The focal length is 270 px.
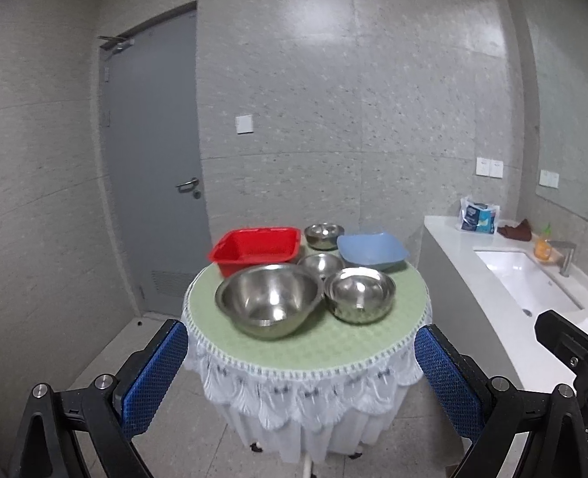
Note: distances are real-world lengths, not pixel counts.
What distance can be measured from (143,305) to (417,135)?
8.354ft

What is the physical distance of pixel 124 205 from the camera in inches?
73.72

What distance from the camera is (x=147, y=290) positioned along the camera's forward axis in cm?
219.5

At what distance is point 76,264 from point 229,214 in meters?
1.274

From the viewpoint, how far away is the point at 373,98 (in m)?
1.141

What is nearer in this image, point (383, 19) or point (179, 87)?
point (383, 19)

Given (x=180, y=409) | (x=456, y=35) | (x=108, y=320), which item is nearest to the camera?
(x=456, y=35)

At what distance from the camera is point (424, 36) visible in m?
0.928

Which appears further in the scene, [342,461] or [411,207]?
[411,207]

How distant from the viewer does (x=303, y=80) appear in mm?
1185

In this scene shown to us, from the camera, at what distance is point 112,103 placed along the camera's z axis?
154.5 cm

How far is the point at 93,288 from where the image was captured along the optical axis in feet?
5.597

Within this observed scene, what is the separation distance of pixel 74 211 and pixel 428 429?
260.0 cm

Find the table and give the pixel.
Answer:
(343, 346)

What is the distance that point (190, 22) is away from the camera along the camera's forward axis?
1178 mm

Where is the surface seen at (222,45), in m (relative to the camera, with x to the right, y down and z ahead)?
(-0.399, -1.069, 1.183)

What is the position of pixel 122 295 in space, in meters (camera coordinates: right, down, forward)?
(-1.537, 0.497, 2.042)

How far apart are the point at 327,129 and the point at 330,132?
22mm
